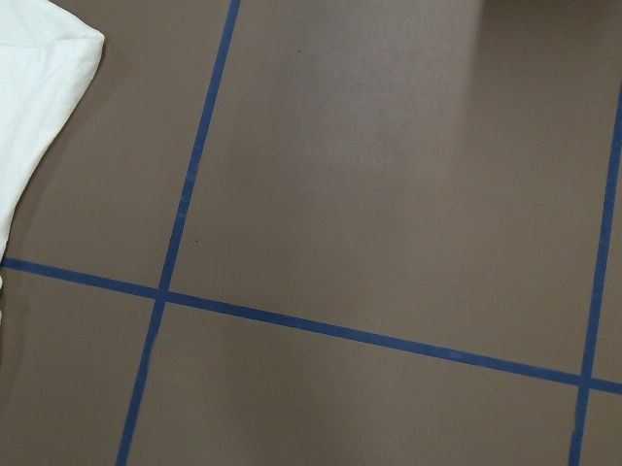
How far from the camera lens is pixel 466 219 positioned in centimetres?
42.9

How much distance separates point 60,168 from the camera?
0.441 meters

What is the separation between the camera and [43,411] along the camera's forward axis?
413 millimetres

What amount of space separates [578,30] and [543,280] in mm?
254

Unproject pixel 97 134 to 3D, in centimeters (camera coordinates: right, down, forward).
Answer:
(-21.2, -9.6, 44.4)

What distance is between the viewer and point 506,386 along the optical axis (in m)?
0.411

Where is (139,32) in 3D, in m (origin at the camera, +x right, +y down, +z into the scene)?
(-0.176, -0.203, 0.457)

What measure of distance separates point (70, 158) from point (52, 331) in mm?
167

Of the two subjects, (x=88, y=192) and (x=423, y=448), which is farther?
(x=88, y=192)

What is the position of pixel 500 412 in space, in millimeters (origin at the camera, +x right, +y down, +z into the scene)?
(171, 165, 408)

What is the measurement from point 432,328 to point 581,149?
226mm

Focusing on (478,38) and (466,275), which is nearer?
(466,275)

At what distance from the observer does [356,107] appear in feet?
1.455

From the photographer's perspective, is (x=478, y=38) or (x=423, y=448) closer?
(x=423, y=448)

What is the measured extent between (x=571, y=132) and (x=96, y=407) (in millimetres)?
521

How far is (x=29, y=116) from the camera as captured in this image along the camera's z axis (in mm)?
447

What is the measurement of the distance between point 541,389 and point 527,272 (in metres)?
0.108

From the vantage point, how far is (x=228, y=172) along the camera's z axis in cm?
43.8

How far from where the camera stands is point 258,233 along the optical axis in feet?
1.411

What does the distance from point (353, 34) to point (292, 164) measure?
0.483 ft

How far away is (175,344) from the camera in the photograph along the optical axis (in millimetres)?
419
